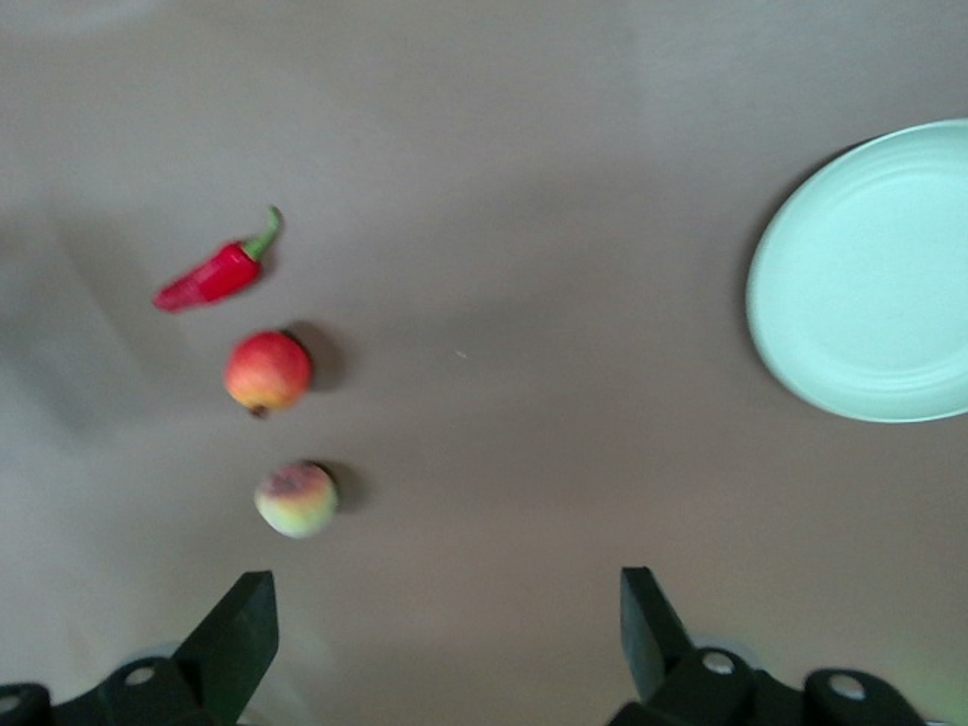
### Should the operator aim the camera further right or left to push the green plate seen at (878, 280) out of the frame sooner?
left

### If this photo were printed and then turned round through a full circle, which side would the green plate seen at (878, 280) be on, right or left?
right

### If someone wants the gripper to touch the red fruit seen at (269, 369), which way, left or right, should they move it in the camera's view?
left

